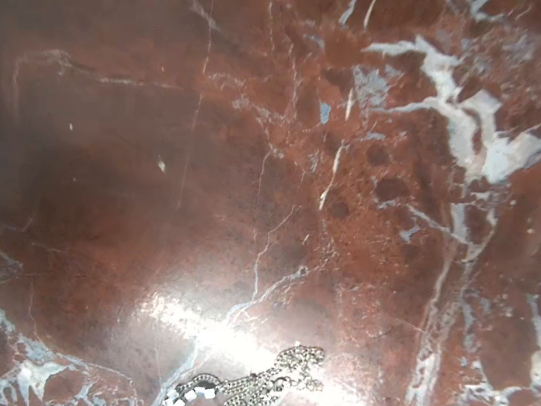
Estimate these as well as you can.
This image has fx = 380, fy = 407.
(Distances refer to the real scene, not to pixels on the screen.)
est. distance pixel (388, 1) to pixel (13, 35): 16.9 cm
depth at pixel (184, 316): 18.5 cm
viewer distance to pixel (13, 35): 19.3 cm
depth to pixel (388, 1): 16.7 cm
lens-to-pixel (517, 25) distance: 15.8 cm
